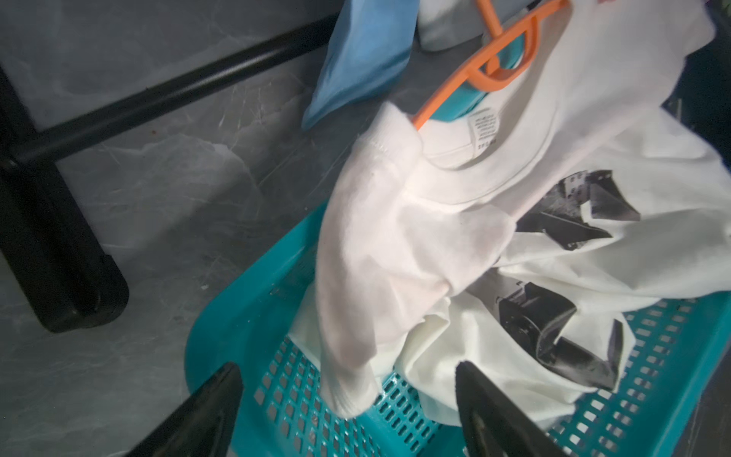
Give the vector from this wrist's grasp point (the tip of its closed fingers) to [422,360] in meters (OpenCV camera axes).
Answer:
(0.053, 0.042, 0.100)

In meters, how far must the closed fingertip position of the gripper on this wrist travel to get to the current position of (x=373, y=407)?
0.145

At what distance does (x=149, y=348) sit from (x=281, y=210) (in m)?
0.146

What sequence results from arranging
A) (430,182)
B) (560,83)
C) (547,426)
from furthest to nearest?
(547,426)
(560,83)
(430,182)

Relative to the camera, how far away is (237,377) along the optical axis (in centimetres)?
9.6

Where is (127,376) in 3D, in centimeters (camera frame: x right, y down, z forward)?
(-17.5, 10.6, 19.8)

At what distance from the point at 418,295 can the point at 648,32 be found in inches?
9.26

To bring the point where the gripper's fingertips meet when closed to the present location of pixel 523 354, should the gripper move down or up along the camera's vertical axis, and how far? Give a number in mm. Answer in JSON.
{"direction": "down", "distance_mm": 39}

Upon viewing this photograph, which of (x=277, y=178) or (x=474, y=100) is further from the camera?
(x=277, y=178)

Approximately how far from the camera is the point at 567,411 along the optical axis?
19.6 centimetres

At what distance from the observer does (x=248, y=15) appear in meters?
0.252

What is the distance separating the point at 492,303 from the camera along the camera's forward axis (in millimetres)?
222

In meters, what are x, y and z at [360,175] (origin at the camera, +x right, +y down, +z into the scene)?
(0.003, -0.022, 0.111)

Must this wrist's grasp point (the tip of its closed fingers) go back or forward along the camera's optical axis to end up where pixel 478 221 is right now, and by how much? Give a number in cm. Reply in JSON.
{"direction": "forward", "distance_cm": 7.3}

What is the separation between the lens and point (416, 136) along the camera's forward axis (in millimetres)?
123

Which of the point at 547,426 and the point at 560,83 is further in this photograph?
the point at 547,426

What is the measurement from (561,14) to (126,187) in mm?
346

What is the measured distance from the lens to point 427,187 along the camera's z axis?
154 mm

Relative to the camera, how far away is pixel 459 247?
0.160 metres

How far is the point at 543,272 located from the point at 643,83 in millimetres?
144

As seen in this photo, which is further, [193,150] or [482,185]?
[193,150]

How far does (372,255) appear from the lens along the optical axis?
0.123 m

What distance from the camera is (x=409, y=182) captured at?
0.477 feet

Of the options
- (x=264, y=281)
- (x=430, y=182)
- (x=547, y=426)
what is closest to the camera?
(x=264, y=281)

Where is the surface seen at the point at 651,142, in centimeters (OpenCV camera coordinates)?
(22.8, -6.3, 19.4)

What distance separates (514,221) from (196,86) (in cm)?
28.0

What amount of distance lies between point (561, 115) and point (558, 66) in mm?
31
